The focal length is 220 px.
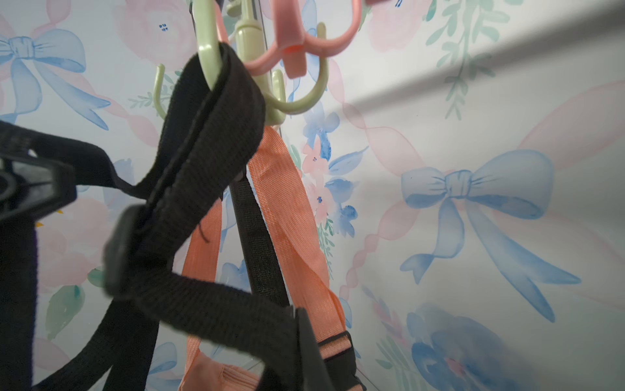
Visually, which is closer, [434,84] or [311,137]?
[434,84]

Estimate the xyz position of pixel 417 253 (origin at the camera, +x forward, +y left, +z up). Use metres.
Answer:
(0.312, -0.170, -0.077)

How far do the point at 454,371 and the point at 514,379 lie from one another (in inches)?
2.73

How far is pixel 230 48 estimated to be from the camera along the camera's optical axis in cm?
7.9

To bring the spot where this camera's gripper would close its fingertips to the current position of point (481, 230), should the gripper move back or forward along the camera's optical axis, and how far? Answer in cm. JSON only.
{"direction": "forward", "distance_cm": 14.6}

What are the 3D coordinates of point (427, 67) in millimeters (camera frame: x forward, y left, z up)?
(258, -153, 142)

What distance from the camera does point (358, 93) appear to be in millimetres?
345

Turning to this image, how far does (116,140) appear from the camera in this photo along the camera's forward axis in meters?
0.41

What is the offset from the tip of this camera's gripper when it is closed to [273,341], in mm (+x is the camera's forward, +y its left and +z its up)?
(-27, 8, 8)

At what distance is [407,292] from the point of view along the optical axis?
0.34 m

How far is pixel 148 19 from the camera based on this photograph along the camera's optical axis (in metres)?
0.43

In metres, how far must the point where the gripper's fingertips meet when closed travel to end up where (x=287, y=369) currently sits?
0.03

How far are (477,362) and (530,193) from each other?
20.6 centimetres

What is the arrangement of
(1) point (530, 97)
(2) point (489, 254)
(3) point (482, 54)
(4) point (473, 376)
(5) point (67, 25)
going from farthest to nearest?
1. (5) point (67, 25)
2. (4) point (473, 376)
3. (2) point (489, 254)
4. (3) point (482, 54)
5. (1) point (530, 97)

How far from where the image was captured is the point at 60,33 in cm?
36.2

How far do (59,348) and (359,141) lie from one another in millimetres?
624

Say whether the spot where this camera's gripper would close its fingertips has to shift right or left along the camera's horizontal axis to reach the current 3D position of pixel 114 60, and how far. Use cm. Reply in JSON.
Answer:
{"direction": "left", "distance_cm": 34.0}

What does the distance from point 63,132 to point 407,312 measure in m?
0.64

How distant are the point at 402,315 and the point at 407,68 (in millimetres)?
341

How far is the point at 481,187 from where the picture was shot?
0.769 feet

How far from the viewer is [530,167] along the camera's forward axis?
0.659ft

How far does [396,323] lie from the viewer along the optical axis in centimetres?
36.6

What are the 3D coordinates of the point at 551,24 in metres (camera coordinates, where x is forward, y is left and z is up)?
(0.177, -0.206, 0.129)

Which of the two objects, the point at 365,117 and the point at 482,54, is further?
the point at 365,117

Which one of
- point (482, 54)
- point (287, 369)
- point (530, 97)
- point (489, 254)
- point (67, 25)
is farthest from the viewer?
point (67, 25)

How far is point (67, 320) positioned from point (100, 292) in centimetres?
5.9

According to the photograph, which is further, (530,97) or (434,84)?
(434,84)
